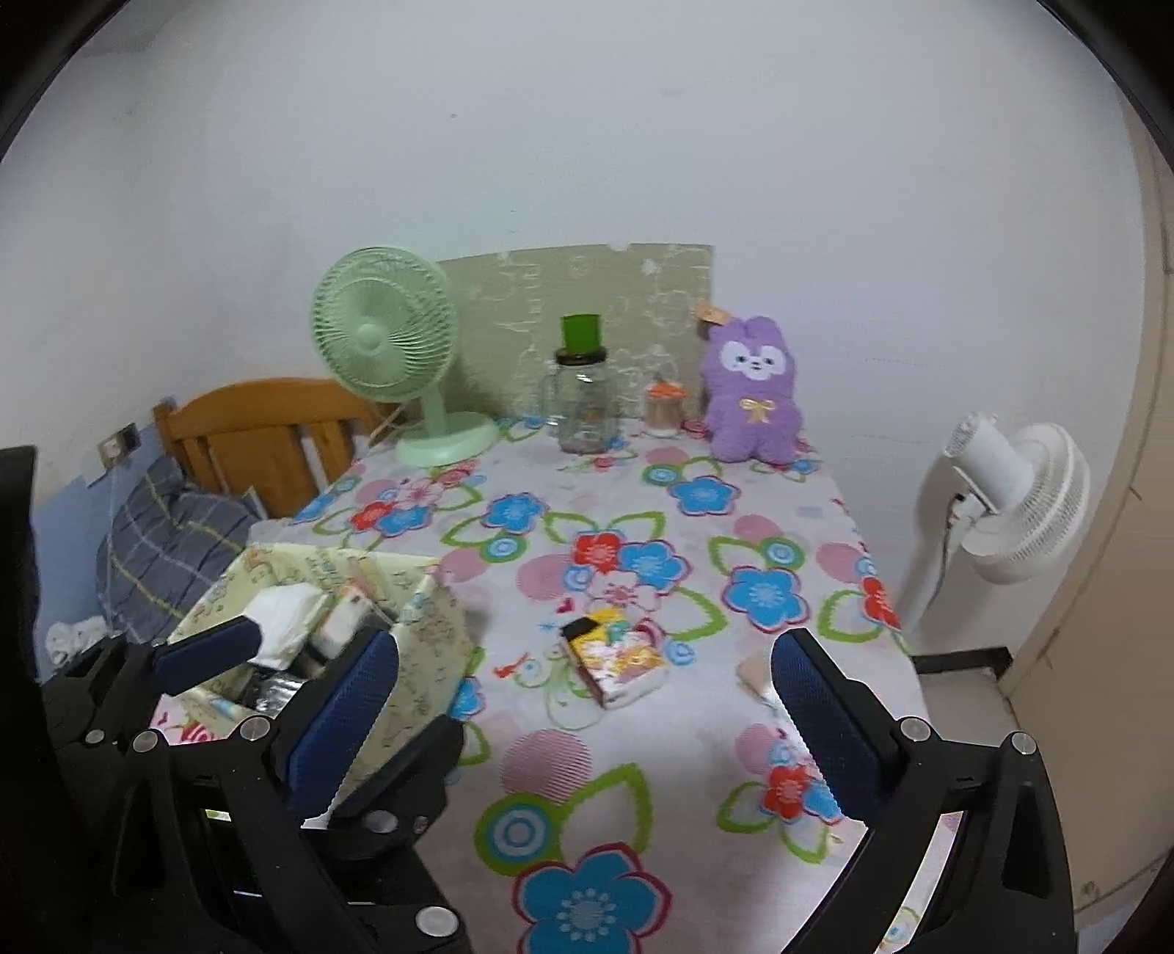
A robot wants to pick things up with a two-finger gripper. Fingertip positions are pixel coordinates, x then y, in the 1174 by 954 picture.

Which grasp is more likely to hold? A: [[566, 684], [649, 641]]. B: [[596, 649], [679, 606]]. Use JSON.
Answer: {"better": "A", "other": "finger_hits_object"}

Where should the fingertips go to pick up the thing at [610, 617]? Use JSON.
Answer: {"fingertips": [[564, 688], [657, 643]]}

